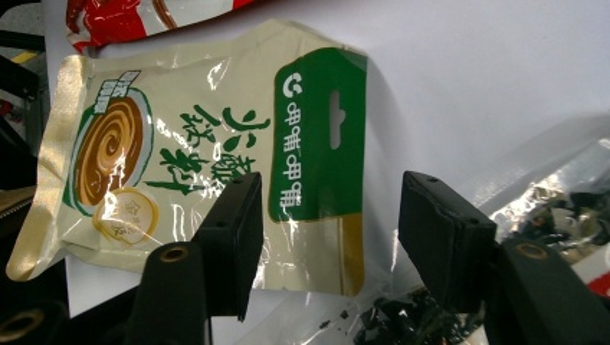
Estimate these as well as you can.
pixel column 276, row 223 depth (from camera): 13.0 cm
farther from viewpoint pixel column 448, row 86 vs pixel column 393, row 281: Pixel column 448, row 86
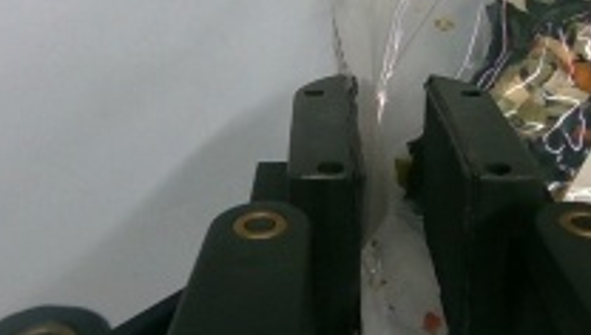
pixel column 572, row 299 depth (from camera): 6.2 cm
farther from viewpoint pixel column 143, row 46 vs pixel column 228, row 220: Pixel column 143, row 46
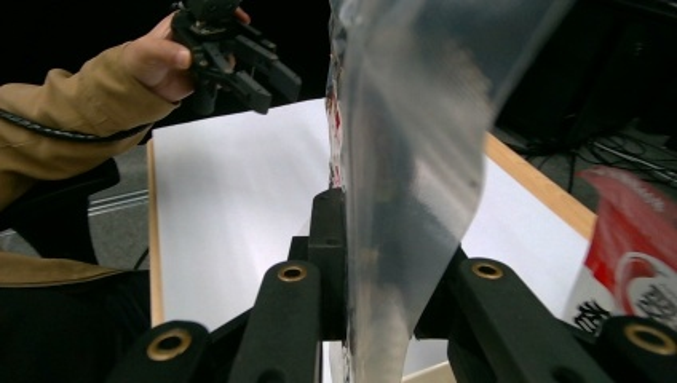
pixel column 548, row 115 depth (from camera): 154.9 cm
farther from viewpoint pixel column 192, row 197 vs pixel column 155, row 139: Pixel column 155, row 139
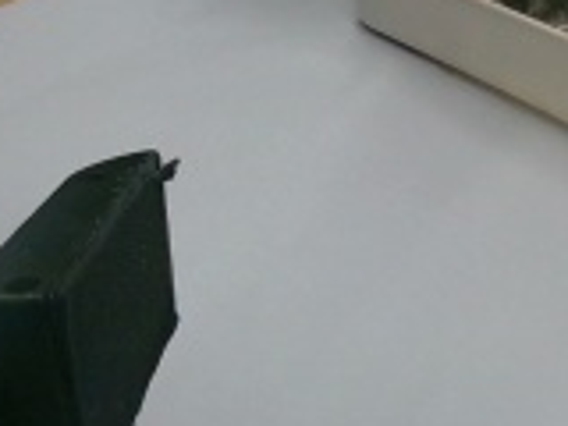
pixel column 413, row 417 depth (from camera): 25.5 cm
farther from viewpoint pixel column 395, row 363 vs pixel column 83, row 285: Pixel column 395, row 363
